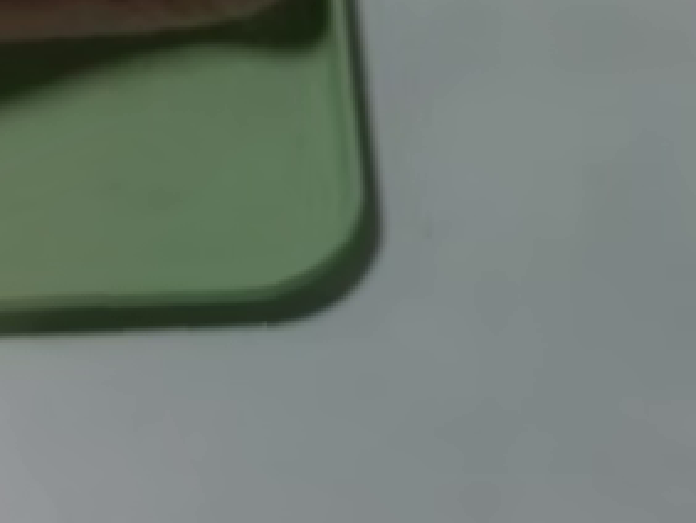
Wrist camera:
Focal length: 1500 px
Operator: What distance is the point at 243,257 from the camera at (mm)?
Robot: ~407 mm
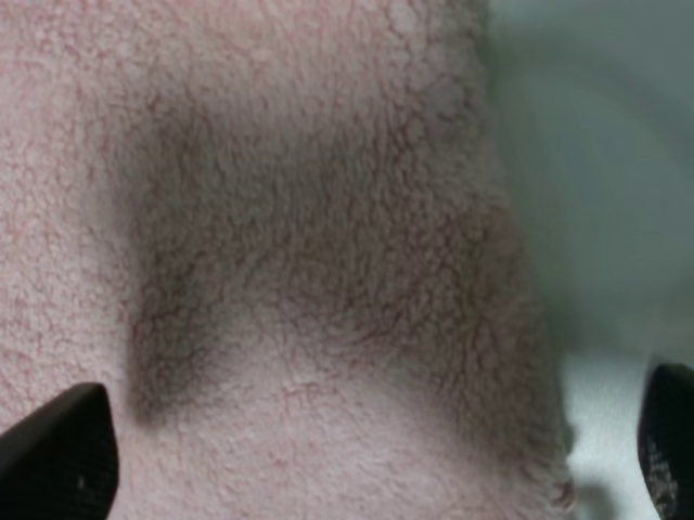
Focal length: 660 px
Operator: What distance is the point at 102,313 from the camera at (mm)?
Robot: ~136 mm
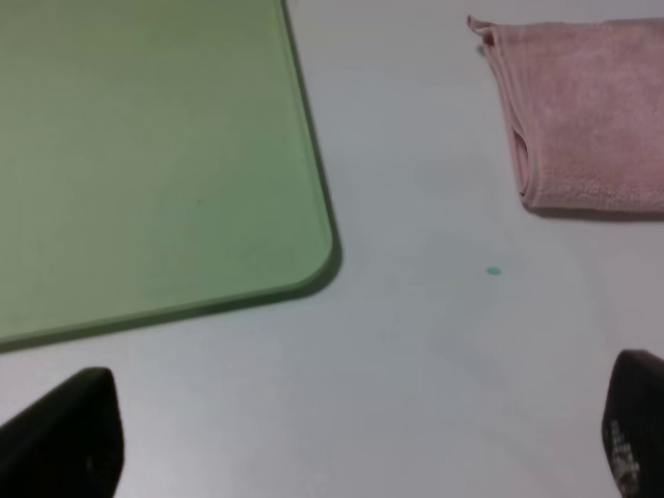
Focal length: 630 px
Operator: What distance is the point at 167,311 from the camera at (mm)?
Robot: ~396 mm
